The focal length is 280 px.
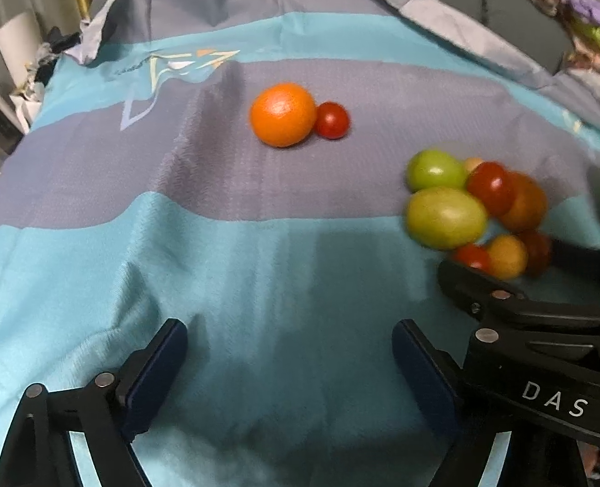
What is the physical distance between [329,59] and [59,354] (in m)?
0.297

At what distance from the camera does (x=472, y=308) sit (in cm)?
9.2

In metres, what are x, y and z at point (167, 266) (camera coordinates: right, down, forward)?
(-0.064, 0.011, 0.126)

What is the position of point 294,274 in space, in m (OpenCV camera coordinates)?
(-0.003, 0.015, 0.140)

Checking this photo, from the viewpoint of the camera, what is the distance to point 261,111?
0.537 feet

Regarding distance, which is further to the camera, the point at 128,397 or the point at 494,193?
the point at 494,193

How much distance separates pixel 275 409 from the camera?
10.2 cm

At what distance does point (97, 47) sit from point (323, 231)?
47.4 cm

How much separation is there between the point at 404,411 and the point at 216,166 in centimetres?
16.7

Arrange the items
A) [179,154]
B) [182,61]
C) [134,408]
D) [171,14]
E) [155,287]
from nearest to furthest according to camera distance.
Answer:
1. [134,408]
2. [155,287]
3. [179,154]
4. [182,61]
5. [171,14]

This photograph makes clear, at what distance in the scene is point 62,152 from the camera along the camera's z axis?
20.0 cm

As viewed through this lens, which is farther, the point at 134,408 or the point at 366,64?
the point at 366,64

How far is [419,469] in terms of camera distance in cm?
8.3

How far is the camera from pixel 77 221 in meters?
0.156

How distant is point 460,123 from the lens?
200mm

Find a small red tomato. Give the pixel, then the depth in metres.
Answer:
(332, 120), 0.182 metres

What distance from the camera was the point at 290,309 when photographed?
0.130m
